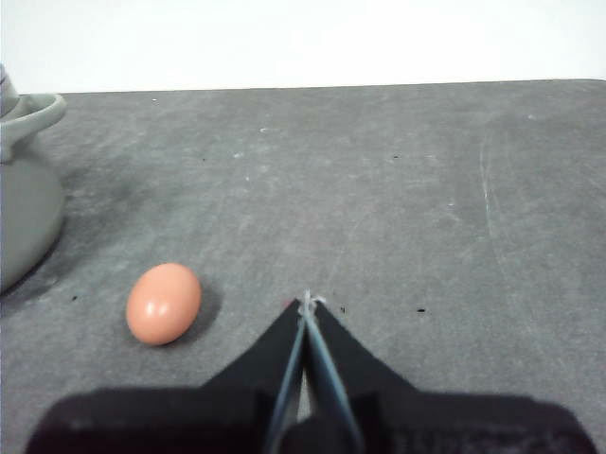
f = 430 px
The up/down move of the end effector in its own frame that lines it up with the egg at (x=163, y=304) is 7 cm down.
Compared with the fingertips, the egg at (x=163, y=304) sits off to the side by 9 cm left.
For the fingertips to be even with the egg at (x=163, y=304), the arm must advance 11 cm.
